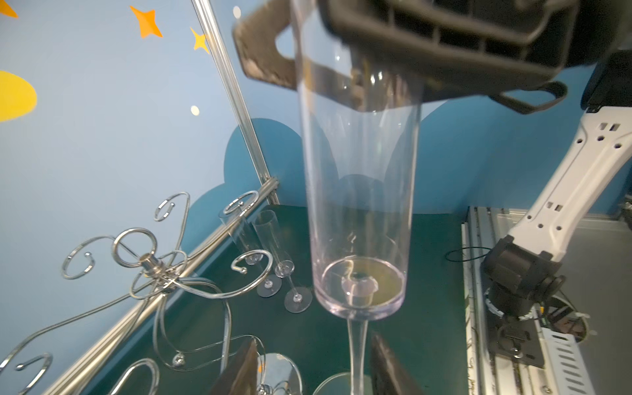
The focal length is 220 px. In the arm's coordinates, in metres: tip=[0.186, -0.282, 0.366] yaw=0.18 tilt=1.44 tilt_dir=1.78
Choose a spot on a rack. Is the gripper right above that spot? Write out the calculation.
Rack: pixel (153, 270)
Spot straight below the gripper: below the picture
Error right in the picture ~ -0.154 m
Error up in the picture ~ 0.100 m
Picture right, in the arm's axes = (cos(yaw), sin(yaw)) = (cos(0.18), sin(0.18)) = (0.984, 0.179)
Picture up, in the arm's axes = (-sin(yaw), cos(yaw)) = (-0.179, 0.984)
Move = error right * picture right + error up * picture up = -0.154 * (0.984, 0.179) + 0.100 * (-0.179, 0.984) = (-0.169, 0.071) m
Target = tip + move = (0.186, -0.282) + (-0.169, 0.071) = (0.017, -0.211) m
Length of the move = sqrt((-0.169)**2 + 0.071**2) = 0.183 m
Lined up (within 0.02 m)? 0.183 >= 0.02, so no
